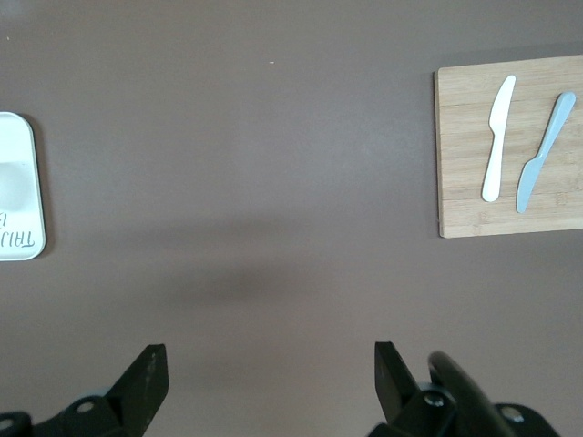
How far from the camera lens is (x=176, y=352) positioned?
0.56 meters

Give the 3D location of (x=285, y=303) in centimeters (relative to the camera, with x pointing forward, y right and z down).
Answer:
(54.0, -1.3, 12.8)

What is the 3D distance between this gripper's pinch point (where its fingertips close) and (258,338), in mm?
406

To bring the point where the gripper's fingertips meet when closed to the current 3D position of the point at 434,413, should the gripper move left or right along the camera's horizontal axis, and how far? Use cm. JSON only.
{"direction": "right", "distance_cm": 5.0}

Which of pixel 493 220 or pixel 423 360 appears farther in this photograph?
pixel 423 360

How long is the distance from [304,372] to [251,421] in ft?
0.40

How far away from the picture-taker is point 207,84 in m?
0.51

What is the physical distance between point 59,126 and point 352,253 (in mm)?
476

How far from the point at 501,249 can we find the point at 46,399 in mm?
759

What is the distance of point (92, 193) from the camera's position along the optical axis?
52.9cm

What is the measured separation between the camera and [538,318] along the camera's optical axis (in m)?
0.53

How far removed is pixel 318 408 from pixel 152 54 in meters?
0.59

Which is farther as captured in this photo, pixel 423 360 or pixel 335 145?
pixel 423 360

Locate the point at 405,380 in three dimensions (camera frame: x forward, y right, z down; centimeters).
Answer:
(11.6, 3.7, 5.3)

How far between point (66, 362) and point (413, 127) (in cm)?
65.1

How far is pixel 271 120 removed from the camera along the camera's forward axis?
1.670 feet

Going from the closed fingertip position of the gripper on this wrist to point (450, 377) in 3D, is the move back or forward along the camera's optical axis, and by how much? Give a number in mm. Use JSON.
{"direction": "back", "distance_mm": 47}

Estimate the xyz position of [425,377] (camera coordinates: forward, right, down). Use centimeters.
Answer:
(54.7, 20.7, 24.6)

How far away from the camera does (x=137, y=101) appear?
512 mm

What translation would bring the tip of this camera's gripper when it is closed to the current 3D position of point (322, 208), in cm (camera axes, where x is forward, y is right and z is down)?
(35.8, 5.2, -7.6)

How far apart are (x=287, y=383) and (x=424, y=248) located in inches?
11.77

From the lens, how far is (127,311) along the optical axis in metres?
0.55

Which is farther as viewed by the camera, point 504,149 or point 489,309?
point 489,309

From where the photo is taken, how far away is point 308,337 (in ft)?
1.79

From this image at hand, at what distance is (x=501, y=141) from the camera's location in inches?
19.31
